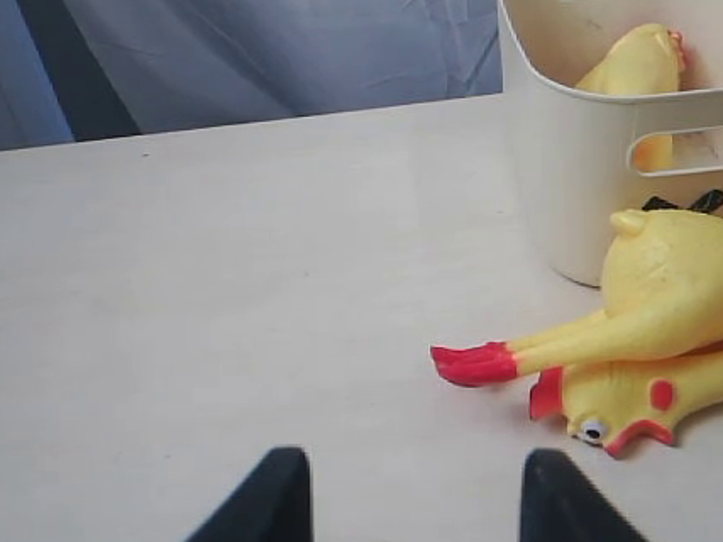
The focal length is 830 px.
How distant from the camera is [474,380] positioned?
1.416 ft

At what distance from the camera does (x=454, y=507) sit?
1.378 feet

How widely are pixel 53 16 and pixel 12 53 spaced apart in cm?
9.8

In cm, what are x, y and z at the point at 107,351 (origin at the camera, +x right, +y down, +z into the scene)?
(-15.9, 5.1, 53.7)

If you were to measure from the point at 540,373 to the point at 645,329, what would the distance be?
60 millimetres

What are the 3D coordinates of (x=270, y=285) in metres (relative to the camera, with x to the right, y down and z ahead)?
(-0.062, 0.010, 0.568)

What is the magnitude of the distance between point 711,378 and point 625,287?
0.064m

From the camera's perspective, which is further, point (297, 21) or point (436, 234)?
point (297, 21)

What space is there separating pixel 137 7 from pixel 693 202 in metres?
0.702

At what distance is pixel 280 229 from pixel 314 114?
16.02 inches

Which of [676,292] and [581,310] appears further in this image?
[581,310]

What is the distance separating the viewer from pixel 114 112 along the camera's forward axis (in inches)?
43.08

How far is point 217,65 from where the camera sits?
989mm

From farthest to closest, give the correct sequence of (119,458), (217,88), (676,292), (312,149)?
(217,88) > (312,149) > (119,458) > (676,292)

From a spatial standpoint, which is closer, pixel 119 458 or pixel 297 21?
pixel 119 458

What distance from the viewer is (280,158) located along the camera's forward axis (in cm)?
68.7

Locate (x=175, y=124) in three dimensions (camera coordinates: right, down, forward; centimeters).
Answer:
(-23.5, -18.5, 107.8)

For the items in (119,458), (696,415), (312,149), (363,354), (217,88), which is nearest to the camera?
(696,415)

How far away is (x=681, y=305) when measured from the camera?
0.409 metres

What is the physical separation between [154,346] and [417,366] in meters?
0.169

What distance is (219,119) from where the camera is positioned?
105.1 cm

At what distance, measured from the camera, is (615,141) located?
0.439m

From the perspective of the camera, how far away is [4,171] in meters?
0.716
